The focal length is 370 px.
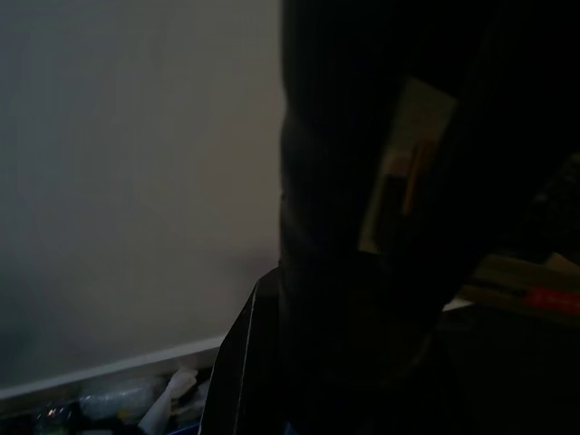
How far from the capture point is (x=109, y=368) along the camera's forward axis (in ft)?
2.067

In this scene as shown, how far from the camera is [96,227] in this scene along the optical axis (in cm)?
37.9

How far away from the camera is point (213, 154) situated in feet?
1.110

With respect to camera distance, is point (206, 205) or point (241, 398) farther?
point (206, 205)

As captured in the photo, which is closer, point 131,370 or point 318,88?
point 318,88

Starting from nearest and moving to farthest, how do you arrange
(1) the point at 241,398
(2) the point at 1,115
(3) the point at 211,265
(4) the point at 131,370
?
1. (1) the point at 241,398
2. (2) the point at 1,115
3. (3) the point at 211,265
4. (4) the point at 131,370

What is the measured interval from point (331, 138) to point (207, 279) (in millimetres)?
449

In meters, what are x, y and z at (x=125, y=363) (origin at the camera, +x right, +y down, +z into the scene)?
(-0.282, 0.258, 0.631)

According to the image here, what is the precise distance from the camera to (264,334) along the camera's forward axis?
6.9cm

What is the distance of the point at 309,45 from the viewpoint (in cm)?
6.3

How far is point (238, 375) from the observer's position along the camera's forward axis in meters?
0.065

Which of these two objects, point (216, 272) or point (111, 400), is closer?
point (216, 272)

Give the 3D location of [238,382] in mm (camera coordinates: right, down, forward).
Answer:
(-8, 29, 63)

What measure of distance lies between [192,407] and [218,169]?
0.490m

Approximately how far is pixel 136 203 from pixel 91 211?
0.045m

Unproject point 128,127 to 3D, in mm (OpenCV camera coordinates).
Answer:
(-132, -73, 300)

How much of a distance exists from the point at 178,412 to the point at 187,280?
310 mm

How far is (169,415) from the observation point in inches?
24.76

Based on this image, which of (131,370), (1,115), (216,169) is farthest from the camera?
(131,370)

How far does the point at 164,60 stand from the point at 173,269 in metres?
0.270

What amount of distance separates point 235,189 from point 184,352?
1.283 feet

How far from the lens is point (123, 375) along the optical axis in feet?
2.108

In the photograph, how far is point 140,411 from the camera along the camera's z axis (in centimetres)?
63.1
